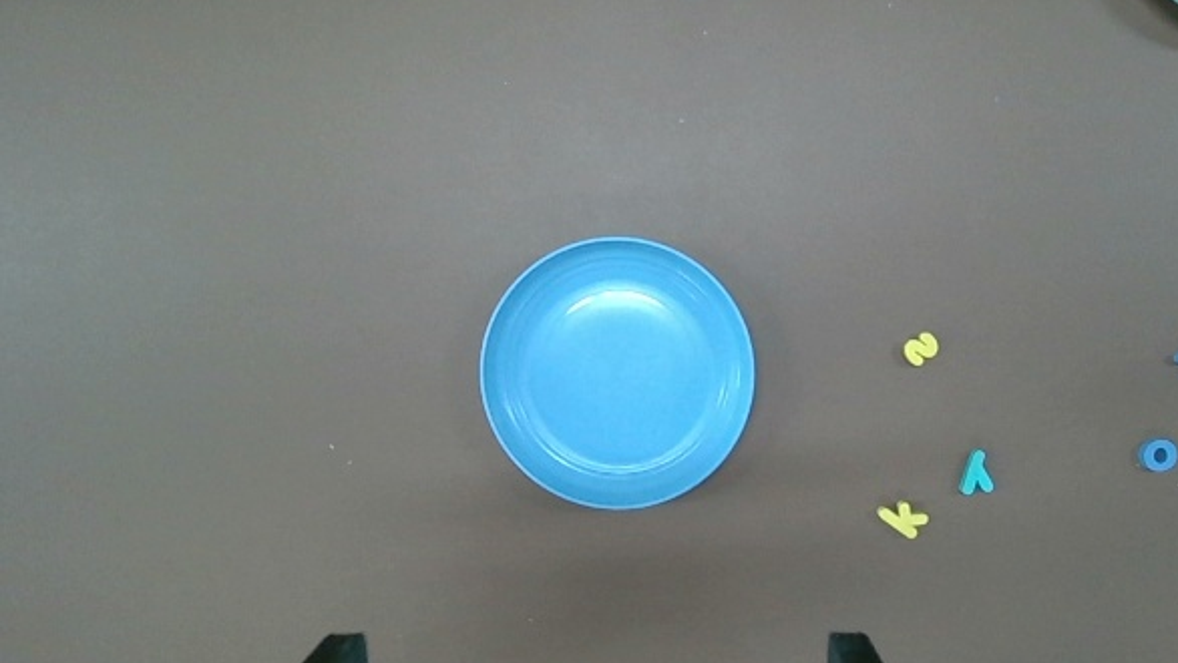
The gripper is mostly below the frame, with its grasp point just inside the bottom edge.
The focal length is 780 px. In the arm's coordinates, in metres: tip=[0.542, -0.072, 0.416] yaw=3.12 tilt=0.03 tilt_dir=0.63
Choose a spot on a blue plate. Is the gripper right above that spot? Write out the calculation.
Blue plate: at (618, 358)
Going straight down, the gripper lands at: (651, 379)
Error right in the image ≈ -0.024 m
Error up in the image ≈ 0.016 m
Image right, in the arm's axes = (cos(yaw), sin(yaw)) = (cos(3.12), sin(3.12)) = (-1.000, 0.022)
Image up, in the arm's axes = (-sin(yaw), cos(yaw)) = (-0.022, -1.000)
Move = error right · image right + error up · image up = -0.024 · (-1.000, 0.022) + 0.016 · (-0.022, -1.000) = (0.024, -0.017) m
Target = tip + move = (0.542, -0.072) + (0.024, -0.017) = (0.566, -0.089) m
Length of the move = √(0.024² + (-0.017)²) = 0.029 m
Lined up (within 0.02 m)? 0.029 ≥ 0.02, so no
